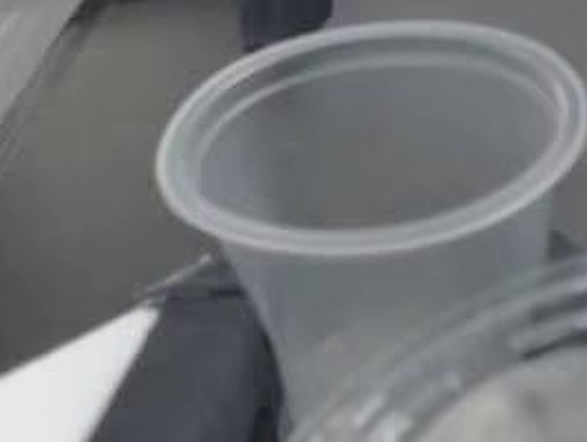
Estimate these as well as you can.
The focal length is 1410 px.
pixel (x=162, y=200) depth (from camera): 476 millimeters
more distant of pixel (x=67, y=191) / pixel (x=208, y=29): pixel (x=208, y=29)
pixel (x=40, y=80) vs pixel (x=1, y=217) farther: pixel (x=40, y=80)
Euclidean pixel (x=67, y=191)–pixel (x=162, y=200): 42 millimeters
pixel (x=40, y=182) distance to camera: 508 millimeters
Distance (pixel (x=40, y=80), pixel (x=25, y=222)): 109 millimeters
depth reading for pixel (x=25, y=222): 487 millimeters
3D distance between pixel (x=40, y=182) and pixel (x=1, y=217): 22 millimeters
